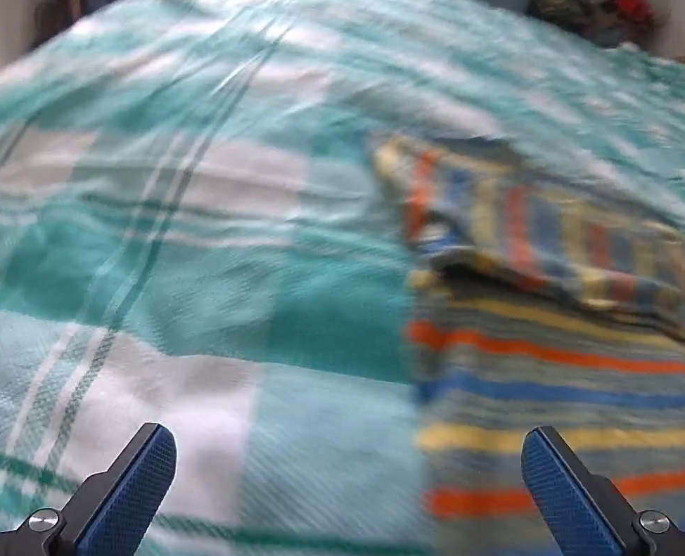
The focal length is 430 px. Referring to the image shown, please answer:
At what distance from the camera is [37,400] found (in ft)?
0.465

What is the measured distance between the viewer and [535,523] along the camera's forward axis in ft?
0.448

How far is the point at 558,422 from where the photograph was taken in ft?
0.573

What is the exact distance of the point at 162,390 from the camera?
0.526ft

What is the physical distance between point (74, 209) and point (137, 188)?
43 millimetres

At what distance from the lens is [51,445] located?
0.130 m

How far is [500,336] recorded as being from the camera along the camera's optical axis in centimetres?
20.8

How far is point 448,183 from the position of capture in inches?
12.29

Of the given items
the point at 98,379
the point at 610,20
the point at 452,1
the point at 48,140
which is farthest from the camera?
the point at 610,20

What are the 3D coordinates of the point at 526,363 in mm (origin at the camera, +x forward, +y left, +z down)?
(198, -91, 41)

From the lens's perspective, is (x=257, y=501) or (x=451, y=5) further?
(x=451, y=5)

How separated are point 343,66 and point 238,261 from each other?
0.320m

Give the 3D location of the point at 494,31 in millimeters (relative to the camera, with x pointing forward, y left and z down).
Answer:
(889, -363, -605)

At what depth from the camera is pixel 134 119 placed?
300 millimetres

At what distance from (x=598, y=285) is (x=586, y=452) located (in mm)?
130

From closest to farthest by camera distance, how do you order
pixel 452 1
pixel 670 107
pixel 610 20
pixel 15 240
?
pixel 15 240, pixel 670 107, pixel 452 1, pixel 610 20

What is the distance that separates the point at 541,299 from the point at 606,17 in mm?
2329

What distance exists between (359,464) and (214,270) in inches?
4.70

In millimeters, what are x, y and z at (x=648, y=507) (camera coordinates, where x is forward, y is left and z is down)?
(145, -146, 106)

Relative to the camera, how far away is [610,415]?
7.22 inches

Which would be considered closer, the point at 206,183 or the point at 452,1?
the point at 206,183

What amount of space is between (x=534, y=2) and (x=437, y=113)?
2061 millimetres

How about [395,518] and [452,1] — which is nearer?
[395,518]
